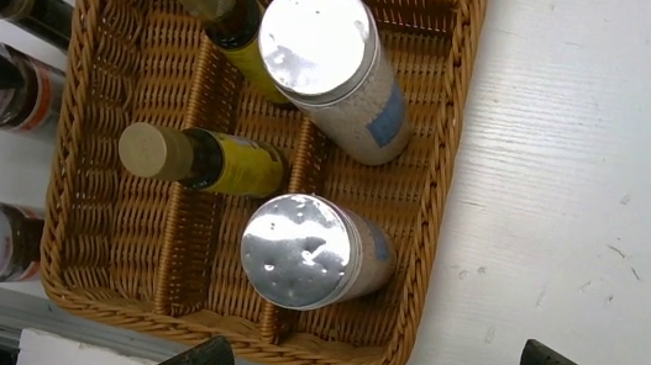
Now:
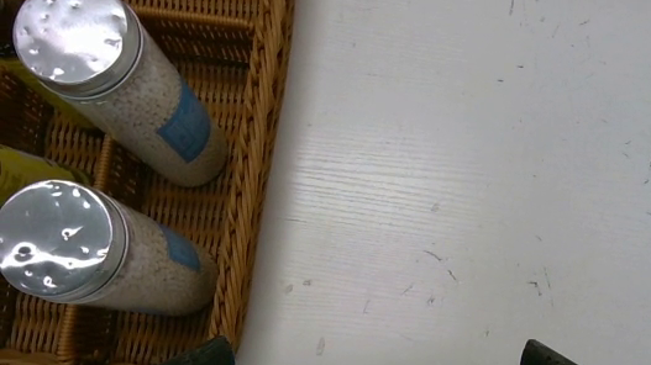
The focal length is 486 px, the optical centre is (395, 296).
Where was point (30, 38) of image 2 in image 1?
[274, 46]
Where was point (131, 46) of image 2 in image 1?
[369, 51]
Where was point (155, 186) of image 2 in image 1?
[336, 162]
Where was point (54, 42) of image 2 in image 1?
[298, 50]
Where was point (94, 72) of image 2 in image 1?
[336, 83]
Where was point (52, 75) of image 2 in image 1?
[295, 86]
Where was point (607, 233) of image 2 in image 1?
out of view
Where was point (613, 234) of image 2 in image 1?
out of view
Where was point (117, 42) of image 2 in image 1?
[360, 50]
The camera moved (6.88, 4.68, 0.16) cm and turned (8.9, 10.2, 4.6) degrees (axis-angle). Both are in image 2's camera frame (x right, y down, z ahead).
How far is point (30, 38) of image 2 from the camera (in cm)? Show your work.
Same point in image 1: (274, 46)
Lens distortion: small
With the camera's turn undone = (274, 46) rotated by (-8.9, -10.2, -4.6) degrees = (171, 136)
Disparity in x = 171 - 30 = 141 px
Pixels from centre = 171 - 395 = -224 px
Depth = (focal length × move right - pixels from centre × move ahead) / disparity = (486 × 6.88 - (-224) × 0.16) / 141 = (3343.68 - (-35.84)) / 141 = 3379.52 / 141 = 24.0 cm
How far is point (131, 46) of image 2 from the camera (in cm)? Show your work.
Same point in image 1: (369, 51)
Lens distortion: small
With the camera's turn undone = (369, 51) rotated by (-8.9, -10.2, -4.6) degrees = (269, 140)
Disparity in x = 269 - 131 = 138 px
Pixels from centre = 269 - 395 = -126 px
Depth = (focal length × move right - pixels from centre × move ahead) / disparity = (486 × 6.88 - (-126) × 0.16) / 138 = (3343.68 - (-20.16)) / 138 = 3363.84 / 138 = 24.4 cm
